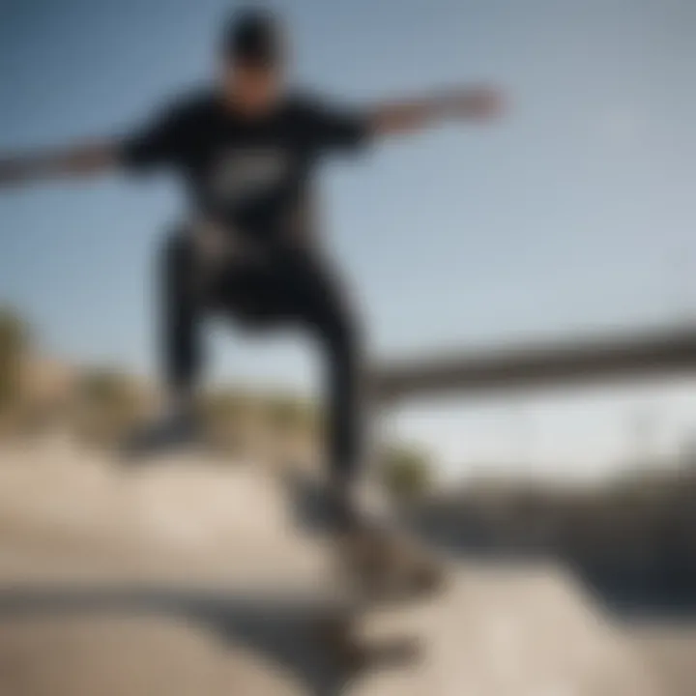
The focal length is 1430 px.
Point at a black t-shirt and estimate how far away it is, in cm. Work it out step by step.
Pixel: (246, 157)
Endpoints: (122, 159), (365, 139)
Size in pixels = sqrt((365 - 122)^2 + (159 - 139)^2) = 244 px
Physical size: about 76.3 cm
Depth = focal length * physical size / size in pixels = 1430 * 76.3 / 244 = 447.2 cm
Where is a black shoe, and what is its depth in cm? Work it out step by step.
Pixel: (161, 438)
Endpoints: (121, 450), (197, 427)
Size in pixels = sqrt((197 - 121)^2 + (450 - 427)^2) = 79 px
Physical size: about 25.0 cm
Depth = focal length * physical size / size in pixels = 1430 * 25.0 / 79 = 452.5 cm
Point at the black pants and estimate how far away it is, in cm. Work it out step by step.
Pixel: (270, 306)
Endpoints: (163, 252), (361, 399)
Size in pixels = sqrt((361 - 163)^2 + (399 - 252)^2) = 247 px
Physical size: about 75.5 cm
Depth = focal length * physical size / size in pixels = 1430 * 75.5 / 247 = 437.1 cm
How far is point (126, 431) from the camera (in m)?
4.47
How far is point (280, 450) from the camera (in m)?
4.67
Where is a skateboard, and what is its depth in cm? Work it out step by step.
Pixel: (367, 580)
Endpoints: (317, 479), (398, 663)
Size in pixels = sqrt((398 - 317)^2 + (663 - 479)^2) = 201 px
Physical size: about 61.2 cm
Depth = focal length * physical size / size in pixels = 1430 * 61.2 / 201 = 435.4 cm
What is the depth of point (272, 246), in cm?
441.4
